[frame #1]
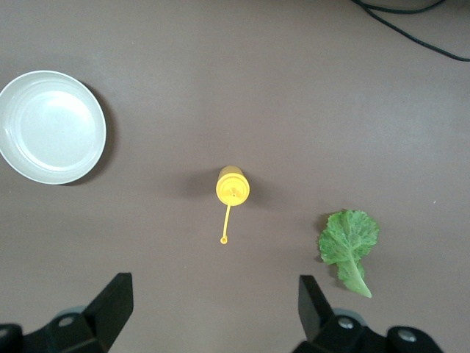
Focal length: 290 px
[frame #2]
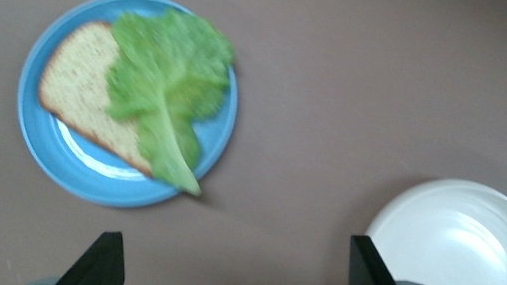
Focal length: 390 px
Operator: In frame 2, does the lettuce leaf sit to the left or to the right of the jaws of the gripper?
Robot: Left.
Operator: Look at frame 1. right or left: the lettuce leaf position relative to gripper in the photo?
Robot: Right.
